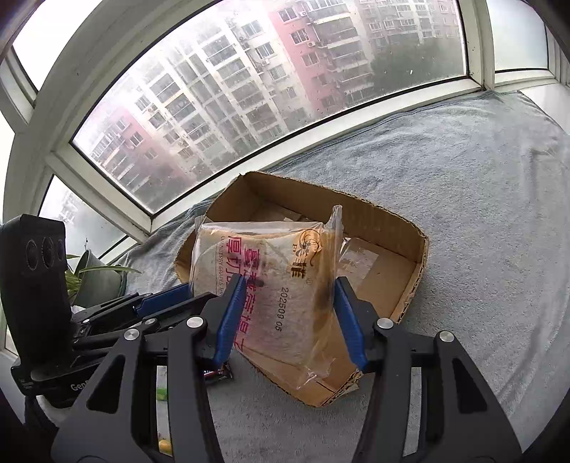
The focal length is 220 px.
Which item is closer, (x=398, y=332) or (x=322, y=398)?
(x=398, y=332)

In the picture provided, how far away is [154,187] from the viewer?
0.405 m

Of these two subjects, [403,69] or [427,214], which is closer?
[427,214]

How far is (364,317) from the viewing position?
0.081 m

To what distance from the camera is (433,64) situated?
0.276 metres

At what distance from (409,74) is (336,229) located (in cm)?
40.5

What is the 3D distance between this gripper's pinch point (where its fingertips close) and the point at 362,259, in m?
0.121

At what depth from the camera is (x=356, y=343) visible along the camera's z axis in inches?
2.85

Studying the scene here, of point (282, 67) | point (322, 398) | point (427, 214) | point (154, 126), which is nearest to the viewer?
point (322, 398)

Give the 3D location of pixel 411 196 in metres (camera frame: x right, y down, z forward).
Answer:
(0.155, -0.036, 0.239)

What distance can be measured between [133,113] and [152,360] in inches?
15.45

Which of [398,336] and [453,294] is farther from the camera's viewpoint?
[453,294]

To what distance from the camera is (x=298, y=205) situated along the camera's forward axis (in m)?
0.278

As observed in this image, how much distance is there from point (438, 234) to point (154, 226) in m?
0.532

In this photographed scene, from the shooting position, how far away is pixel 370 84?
1.046 feet

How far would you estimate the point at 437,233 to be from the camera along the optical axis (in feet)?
0.656

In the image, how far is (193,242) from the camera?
277 mm

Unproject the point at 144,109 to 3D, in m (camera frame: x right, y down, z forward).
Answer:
(-0.242, -0.198, 0.280)

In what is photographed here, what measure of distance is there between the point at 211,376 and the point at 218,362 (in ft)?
0.647

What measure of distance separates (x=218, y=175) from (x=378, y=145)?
0.300 metres

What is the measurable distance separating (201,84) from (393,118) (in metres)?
0.327

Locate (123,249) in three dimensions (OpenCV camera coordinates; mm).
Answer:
(-441, 66, 474)

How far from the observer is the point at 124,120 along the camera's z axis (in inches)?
11.00

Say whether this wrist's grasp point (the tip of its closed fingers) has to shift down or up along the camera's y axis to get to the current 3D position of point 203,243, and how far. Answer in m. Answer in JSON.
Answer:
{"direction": "up", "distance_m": 0.024}

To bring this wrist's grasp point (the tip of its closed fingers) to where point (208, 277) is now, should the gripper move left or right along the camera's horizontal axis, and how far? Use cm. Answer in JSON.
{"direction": "left", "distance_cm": 5.2}

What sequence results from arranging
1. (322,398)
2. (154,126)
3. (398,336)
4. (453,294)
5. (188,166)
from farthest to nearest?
(188,166)
(154,126)
(453,294)
(322,398)
(398,336)

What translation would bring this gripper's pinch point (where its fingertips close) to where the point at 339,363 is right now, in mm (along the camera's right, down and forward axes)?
(49, 93, 43)
